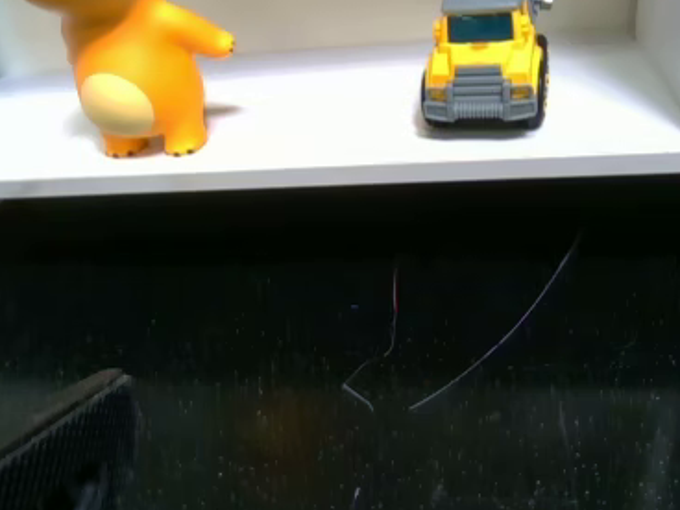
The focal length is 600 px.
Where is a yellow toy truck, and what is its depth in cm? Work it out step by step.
Pixel: (486, 63)
Edge pixels: (434, 41), (545, 48)
Apparent size = sqrt((545 - 434)^2 + (48 - 41)^2) = 111 px
True size: about 5.5 cm
Depth = focal length * true size / apparent size = 600 * 5.5 / 111 = 29.7 cm
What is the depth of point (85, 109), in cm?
32.5
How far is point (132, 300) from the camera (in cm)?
39.2
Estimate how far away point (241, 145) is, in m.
0.340
